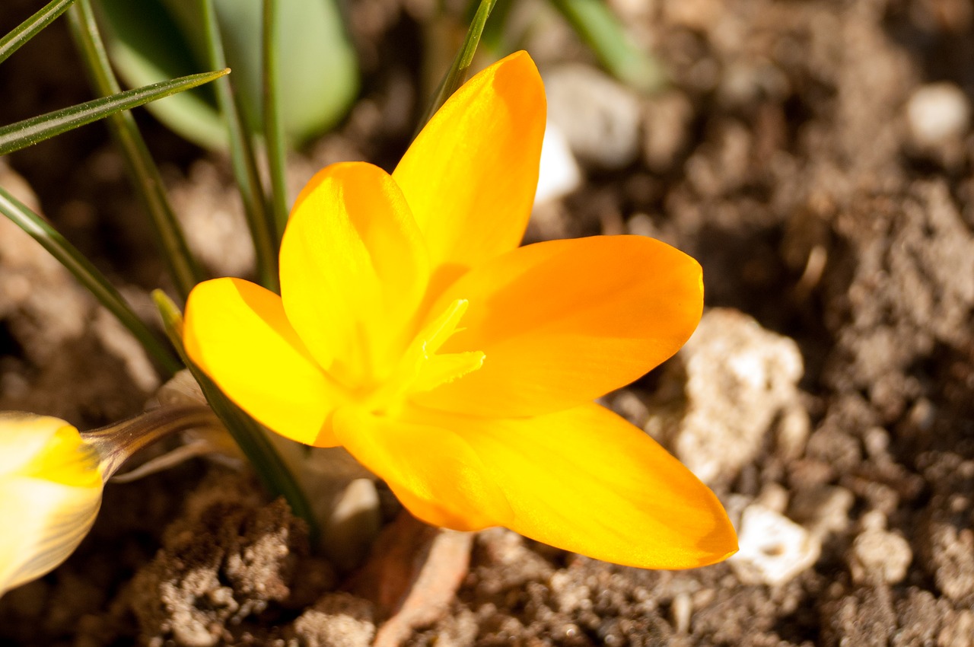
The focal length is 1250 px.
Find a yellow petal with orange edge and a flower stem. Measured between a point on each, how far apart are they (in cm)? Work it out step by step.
Yellow petal with orange edge: at (587, 486), depth: about 11.1 cm
Flower stem: at (144, 433), depth: about 10.9 cm
Offset across the image: about 3.9 cm
Depth offset = 11.1 - 10.9 = 0.2 cm
Straight-line distance = sqrt(offset across the image^2 + depth offset^2) = sqrt(3.9^2 + 0.2^2) = 3.9 cm
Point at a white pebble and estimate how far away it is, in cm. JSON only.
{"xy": [771, 548], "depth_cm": 13.7}
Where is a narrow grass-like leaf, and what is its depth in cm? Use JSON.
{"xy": [240, 424], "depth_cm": 11.2}
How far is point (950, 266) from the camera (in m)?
0.153
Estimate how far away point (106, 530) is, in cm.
14.0
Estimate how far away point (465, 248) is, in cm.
11.7
